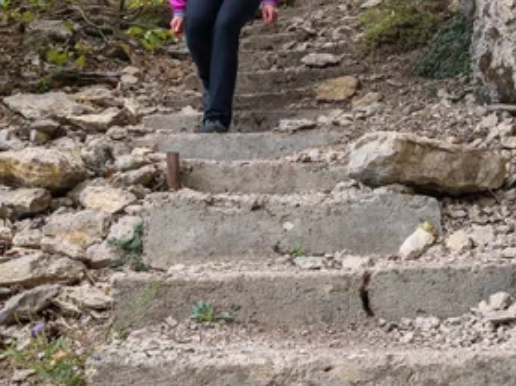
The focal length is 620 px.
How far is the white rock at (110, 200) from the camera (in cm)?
288.7
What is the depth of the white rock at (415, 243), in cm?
260.1
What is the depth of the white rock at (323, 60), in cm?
514.5
